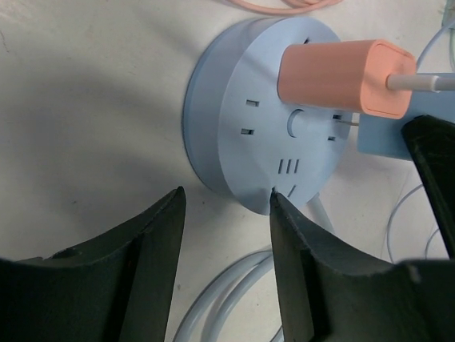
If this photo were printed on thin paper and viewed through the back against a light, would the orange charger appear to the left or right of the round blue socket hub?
left
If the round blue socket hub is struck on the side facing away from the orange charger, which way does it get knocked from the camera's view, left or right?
right
